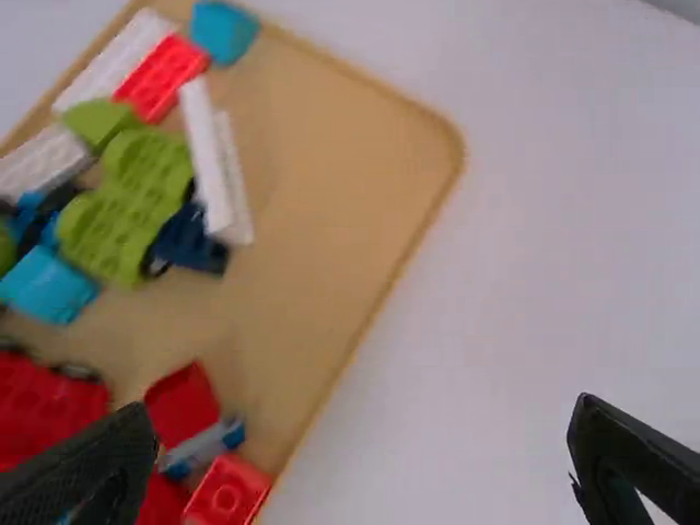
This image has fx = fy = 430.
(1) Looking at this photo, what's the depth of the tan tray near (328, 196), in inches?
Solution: about 11.2 in
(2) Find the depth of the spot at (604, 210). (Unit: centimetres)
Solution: about 29.3 cm
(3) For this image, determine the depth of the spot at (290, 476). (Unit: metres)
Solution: about 0.247 m
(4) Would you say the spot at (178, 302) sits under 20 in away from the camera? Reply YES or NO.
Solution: YES
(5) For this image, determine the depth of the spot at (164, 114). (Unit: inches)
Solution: about 11.4 in
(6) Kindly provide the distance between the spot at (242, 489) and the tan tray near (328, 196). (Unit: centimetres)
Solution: about 18.0 cm
